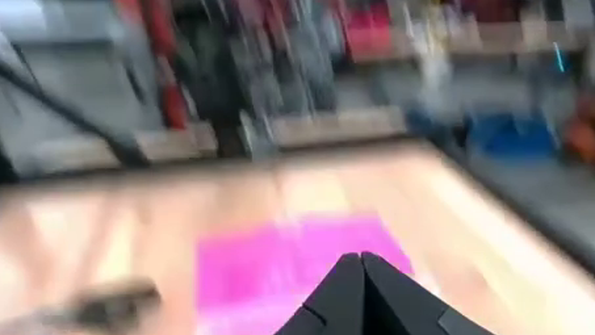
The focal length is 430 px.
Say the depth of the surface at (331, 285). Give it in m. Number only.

0.083

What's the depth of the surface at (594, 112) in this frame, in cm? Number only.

222.1

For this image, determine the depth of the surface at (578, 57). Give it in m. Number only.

3.235

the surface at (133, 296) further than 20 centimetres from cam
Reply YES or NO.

YES.

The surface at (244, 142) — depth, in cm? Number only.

70.8

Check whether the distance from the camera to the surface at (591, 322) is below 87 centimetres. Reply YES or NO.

YES.

